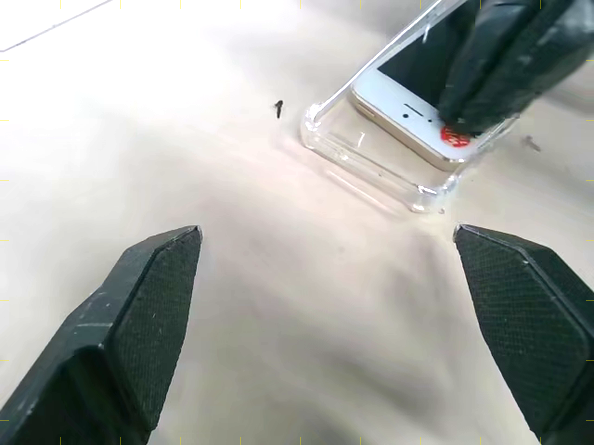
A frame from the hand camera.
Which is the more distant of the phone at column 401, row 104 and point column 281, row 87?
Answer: Point column 281, row 87.
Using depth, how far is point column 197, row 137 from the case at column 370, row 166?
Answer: 6.8 cm.
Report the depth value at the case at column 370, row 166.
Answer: 13.1 cm.
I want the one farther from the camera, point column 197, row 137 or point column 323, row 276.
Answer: Point column 197, row 137.
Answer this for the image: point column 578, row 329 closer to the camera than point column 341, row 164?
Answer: Yep.
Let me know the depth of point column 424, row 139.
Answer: 12.7 cm.
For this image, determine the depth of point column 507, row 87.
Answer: 10.9 cm.
